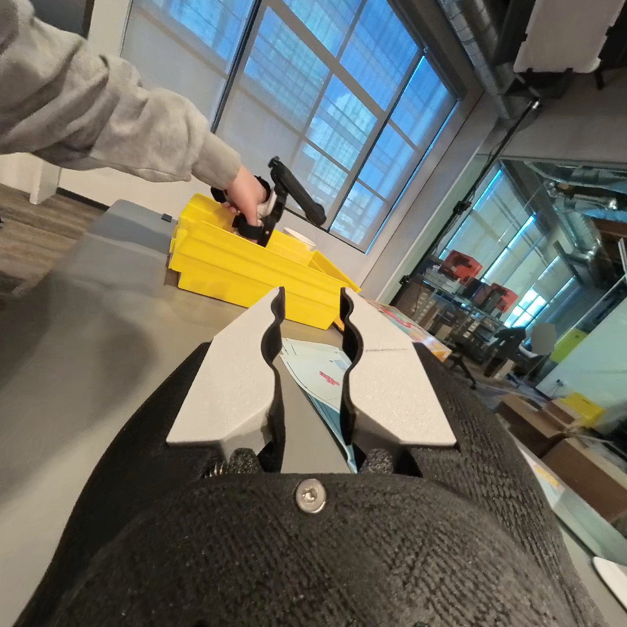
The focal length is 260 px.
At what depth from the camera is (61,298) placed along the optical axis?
0.795 feet

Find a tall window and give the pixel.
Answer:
[322,102]

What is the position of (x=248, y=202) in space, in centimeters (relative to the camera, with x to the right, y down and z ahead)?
(-10.4, -17.8, 42.2)

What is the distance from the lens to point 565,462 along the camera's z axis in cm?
205.0

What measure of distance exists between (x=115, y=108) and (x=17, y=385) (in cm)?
32.4

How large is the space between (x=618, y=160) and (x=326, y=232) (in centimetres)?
261.5

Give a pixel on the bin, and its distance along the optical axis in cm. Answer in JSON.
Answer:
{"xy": [244, 271], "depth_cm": 37.5}

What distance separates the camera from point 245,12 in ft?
6.780

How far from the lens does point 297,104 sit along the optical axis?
253.9 cm

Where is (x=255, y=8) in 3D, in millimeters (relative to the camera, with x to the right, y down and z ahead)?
(-457, -2385, 2061)

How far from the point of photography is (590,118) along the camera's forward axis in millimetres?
2342

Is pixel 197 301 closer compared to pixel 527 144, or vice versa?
pixel 197 301

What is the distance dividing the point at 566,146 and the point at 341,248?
7.677 feet

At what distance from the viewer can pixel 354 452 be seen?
247mm

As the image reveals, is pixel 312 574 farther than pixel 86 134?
No

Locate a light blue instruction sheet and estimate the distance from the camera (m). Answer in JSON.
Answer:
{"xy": [315, 369], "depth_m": 0.358}

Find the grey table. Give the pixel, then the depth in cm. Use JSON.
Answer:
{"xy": [102, 356], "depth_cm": 21.2}

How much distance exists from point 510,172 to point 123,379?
5.273 meters

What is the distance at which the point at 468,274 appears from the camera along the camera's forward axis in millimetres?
3881

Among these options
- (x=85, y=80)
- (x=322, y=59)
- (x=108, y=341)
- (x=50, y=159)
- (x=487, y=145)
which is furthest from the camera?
(x=487, y=145)

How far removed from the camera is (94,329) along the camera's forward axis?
23.0 cm

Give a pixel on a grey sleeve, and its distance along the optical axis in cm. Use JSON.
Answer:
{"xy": [119, 115], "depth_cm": 31.2}
